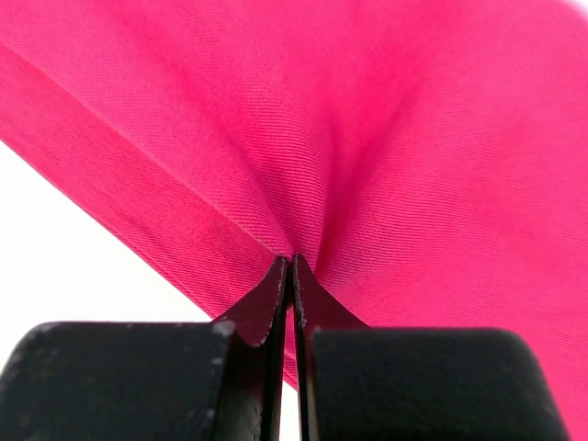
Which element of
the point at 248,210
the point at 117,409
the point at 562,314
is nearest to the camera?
the point at 117,409

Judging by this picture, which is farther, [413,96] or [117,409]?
[413,96]

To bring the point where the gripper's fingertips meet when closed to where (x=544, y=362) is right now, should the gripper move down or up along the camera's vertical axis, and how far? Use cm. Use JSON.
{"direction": "down", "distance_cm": 5.2}

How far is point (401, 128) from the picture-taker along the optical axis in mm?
175

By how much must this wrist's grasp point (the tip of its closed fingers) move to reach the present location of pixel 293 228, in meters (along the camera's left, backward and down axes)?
(-0.002, -0.004, -0.014)

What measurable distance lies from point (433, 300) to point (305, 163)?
0.089 meters

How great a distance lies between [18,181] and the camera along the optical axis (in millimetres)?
186

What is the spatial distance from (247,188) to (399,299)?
3.45 inches

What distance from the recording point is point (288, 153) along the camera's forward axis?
155mm

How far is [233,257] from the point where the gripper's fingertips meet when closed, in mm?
27

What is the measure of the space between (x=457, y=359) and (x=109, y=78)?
0.171 metres

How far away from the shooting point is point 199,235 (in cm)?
16.1

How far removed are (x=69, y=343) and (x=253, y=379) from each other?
26mm

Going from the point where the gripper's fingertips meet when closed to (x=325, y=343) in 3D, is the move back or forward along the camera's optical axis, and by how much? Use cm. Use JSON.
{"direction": "back", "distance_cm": 11.5}

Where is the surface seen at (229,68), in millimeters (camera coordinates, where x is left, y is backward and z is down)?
(30, -160, -68)

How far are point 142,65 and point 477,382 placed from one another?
170 millimetres

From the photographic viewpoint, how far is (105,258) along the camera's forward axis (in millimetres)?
192

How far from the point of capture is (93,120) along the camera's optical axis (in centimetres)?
16.4

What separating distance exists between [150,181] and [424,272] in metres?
0.134

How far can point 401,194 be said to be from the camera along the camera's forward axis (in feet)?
0.543

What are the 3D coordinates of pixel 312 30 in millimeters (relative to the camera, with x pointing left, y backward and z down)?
(-8, -174, -92)

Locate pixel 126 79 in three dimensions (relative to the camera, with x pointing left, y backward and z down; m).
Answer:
(0.073, -0.154, -0.061)

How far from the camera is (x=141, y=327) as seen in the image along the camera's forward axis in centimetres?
3.4

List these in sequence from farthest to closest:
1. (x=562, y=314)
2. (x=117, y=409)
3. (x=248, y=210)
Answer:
(x=562, y=314) > (x=248, y=210) > (x=117, y=409)

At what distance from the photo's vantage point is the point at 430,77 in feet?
0.595

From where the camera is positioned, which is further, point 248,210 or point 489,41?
point 489,41
